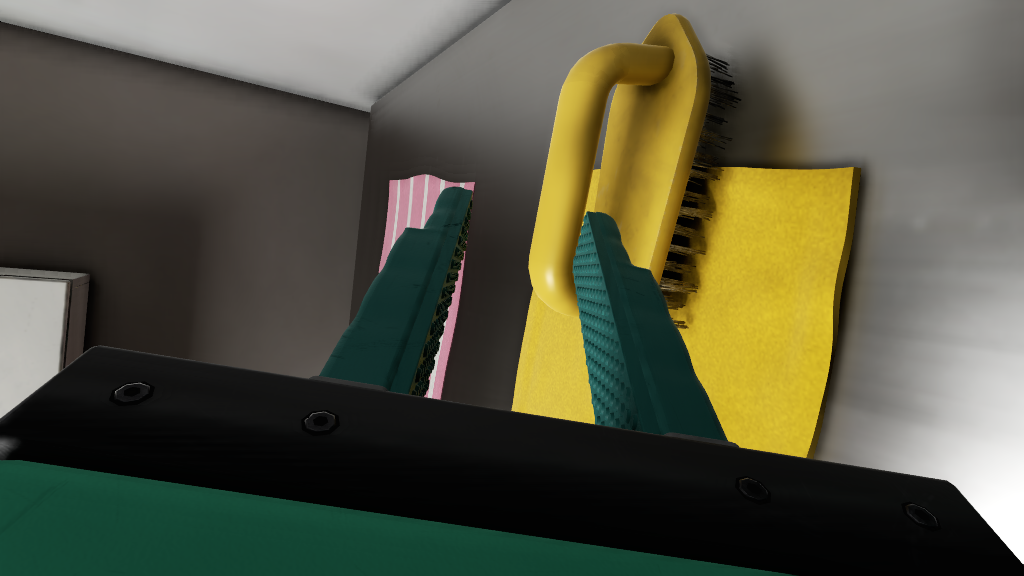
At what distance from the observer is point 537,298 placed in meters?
0.410

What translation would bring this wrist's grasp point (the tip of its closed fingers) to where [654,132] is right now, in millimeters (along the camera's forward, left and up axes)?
(62, -65, 54)

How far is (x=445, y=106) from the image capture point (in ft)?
2.004

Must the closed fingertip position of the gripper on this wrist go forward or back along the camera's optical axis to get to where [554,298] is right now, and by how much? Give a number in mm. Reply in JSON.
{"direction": "forward", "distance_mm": 54}

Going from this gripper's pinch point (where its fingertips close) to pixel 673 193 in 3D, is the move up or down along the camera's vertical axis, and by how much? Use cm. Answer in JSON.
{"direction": "up", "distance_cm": 2.3}

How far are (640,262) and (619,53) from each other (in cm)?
9.7

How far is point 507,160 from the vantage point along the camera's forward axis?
478mm

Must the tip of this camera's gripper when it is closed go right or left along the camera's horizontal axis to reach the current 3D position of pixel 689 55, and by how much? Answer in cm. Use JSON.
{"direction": "right", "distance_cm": 7.8}

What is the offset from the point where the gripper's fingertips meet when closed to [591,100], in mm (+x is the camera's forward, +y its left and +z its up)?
(38, -31, 62)

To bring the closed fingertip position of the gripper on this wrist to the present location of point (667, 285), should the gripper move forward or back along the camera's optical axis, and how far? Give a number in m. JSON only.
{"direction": "forward", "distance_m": 0.066}

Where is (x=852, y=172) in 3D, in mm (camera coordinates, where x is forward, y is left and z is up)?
(219, -136, 46)

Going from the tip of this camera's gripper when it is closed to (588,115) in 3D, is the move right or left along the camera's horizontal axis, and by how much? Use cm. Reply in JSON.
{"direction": "right", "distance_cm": 3.0}

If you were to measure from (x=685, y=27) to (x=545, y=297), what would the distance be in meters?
0.146

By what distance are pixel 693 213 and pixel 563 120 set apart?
0.263 feet

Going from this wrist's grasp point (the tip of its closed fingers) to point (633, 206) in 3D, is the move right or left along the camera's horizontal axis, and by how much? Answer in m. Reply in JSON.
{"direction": "right", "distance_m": 0.057}

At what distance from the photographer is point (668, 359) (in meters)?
0.120

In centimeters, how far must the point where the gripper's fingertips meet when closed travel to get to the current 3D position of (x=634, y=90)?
12.7

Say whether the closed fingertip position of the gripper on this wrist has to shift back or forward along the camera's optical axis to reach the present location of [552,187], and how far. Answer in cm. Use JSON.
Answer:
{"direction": "forward", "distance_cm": 4.9}

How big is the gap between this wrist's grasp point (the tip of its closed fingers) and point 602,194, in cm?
10.6

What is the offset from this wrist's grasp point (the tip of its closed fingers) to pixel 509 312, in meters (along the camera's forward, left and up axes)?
(0.247, 0.007, -0.042)
